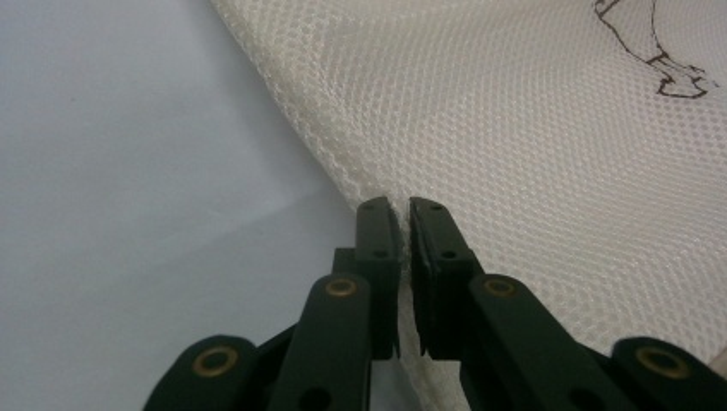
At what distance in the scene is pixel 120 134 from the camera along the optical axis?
12.6cm

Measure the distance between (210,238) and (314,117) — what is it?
0.05 meters

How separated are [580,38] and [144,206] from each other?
0.684 feet

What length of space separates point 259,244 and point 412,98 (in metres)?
0.08

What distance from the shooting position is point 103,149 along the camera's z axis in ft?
0.41

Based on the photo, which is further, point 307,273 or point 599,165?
point 599,165

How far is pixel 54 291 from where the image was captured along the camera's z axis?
105 mm

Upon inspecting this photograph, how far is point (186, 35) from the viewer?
14.6 centimetres

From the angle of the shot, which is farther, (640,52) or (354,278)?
(640,52)

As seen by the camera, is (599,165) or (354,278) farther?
(599,165)

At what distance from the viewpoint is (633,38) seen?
194 mm

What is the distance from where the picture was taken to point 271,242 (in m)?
0.12

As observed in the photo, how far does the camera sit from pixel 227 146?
13.3 cm

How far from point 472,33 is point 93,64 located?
6.01 inches

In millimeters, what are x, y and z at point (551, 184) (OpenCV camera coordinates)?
(74, -9, 147)

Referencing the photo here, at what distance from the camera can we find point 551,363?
0.168 feet

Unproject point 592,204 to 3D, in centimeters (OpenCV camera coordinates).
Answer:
(9.1, 0.0, 14.7)
